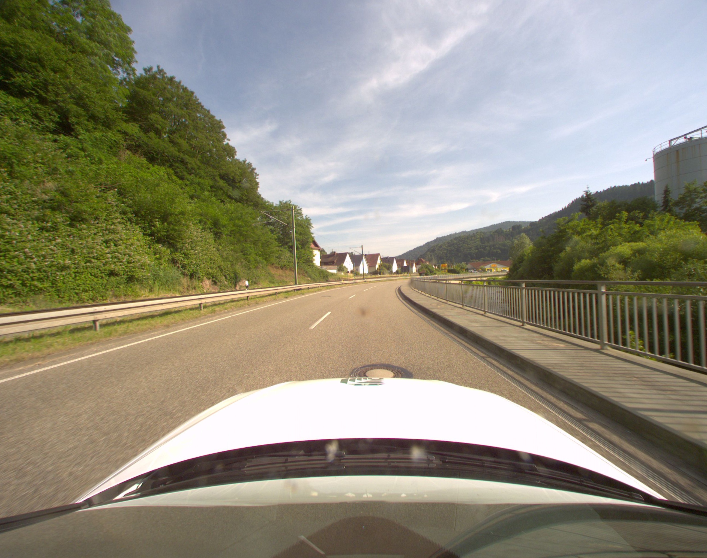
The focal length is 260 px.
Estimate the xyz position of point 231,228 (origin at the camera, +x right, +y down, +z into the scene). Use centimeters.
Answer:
(-1328, -508, 2768)

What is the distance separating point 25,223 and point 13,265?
2.82 m

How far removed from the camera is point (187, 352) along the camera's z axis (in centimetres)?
536

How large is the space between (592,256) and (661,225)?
19.4 ft

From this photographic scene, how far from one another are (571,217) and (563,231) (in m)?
1.94

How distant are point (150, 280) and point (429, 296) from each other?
18.5 meters

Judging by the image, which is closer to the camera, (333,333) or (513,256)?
(333,333)

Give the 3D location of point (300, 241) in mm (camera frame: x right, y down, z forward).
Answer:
(-11540, -7010, 52796)

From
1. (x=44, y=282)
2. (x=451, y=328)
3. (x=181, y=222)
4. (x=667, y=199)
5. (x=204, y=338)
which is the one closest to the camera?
(x=204, y=338)

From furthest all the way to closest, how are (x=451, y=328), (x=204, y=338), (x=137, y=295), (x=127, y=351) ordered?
(x=137, y=295) > (x=451, y=328) > (x=204, y=338) > (x=127, y=351)

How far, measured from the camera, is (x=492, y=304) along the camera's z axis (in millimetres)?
8626

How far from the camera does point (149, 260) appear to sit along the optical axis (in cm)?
1836

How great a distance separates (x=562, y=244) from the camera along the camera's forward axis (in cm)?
3459

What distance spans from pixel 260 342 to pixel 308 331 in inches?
62.1

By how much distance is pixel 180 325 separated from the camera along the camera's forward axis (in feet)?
27.7

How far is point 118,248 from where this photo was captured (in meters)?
15.2

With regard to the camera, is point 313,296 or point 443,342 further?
point 313,296

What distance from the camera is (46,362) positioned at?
4.78 m

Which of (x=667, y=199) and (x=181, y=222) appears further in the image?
(x=667, y=199)

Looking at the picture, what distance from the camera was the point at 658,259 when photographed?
20.3 metres

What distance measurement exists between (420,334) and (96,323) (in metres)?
8.82

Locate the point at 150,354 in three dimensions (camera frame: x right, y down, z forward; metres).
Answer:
(-4.15, 1.51, 5.27)

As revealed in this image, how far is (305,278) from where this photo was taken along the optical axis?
47603mm
